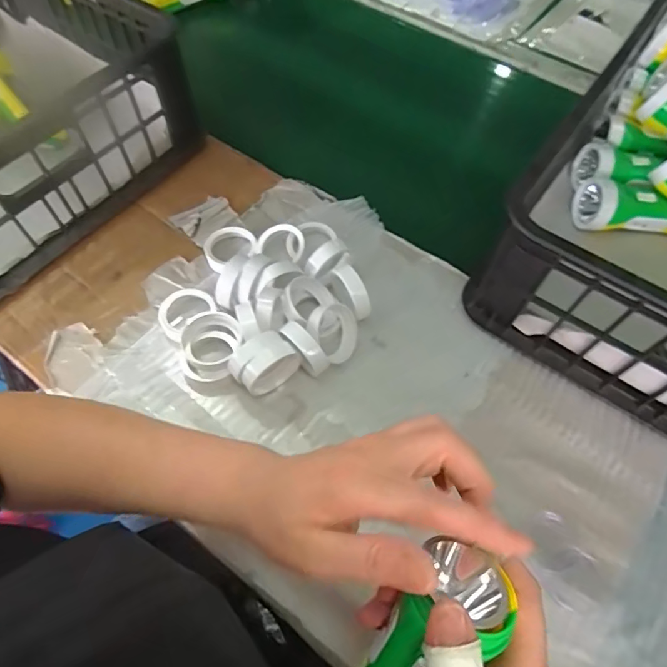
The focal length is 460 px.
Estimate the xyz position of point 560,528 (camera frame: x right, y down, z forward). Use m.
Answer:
(0.177, 0.152, 0.364)

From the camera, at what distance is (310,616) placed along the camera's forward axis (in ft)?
1.09

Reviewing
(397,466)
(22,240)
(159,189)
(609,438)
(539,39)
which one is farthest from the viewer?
(539,39)

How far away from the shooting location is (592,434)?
0.40 metres

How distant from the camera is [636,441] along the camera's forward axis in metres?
0.40

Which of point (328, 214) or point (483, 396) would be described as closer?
point (483, 396)

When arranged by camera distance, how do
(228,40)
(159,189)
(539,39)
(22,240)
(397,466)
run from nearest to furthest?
(397,466) < (22,240) < (159,189) < (539,39) < (228,40)

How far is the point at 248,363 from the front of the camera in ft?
1.25

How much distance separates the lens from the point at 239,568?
0.34 m

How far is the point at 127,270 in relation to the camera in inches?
18.77

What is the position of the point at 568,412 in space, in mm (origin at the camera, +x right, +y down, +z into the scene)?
(207, 70, 409)

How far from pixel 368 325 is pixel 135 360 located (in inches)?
8.59

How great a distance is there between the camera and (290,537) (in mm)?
234

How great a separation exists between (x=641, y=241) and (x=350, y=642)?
1.604ft

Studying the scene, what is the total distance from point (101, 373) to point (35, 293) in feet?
0.39

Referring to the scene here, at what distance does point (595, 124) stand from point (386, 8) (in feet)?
1.39

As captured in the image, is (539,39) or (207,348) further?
(539,39)

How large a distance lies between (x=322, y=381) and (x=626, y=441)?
0.27 meters

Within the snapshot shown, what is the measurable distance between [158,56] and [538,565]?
22.44 inches

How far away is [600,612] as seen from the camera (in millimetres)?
338

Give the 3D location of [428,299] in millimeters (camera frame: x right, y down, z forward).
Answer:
(95, -34, 464)

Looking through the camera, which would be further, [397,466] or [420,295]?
[420,295]

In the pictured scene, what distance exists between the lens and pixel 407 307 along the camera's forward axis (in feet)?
1.50
